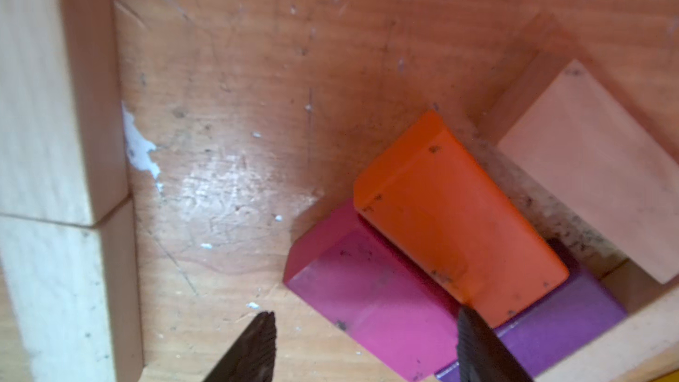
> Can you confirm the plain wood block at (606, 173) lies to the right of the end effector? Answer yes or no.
Yes
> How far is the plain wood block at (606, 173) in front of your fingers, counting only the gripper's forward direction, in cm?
The forward distance from the fingertips along the tool axis to the plain wood block at (606, 173) is 0.6 centimetres.
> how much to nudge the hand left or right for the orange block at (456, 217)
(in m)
For the fingers to line up with the orange block at (456, 217), the hand should shift 0.022 metres to the right.
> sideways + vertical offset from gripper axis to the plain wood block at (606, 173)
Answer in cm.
The alignment correction needed for the plain wood block at (606, 173) in the gripper frame is 6.0 centimetres to the right and 4.8 centimetres up.
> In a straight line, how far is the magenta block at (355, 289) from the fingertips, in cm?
The magenta block at (355, 289) is located 1.7 centimetres from the end effector's fingertips.
